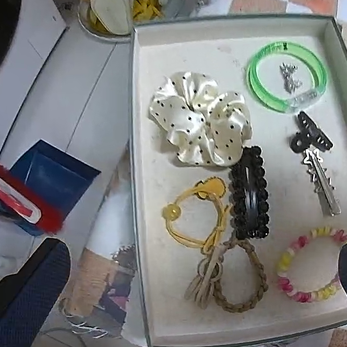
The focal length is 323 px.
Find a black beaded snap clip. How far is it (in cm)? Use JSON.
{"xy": [250, 192], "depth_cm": 26.7}
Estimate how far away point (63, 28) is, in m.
1.005
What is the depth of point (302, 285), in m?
0.248
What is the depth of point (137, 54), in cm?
31.5
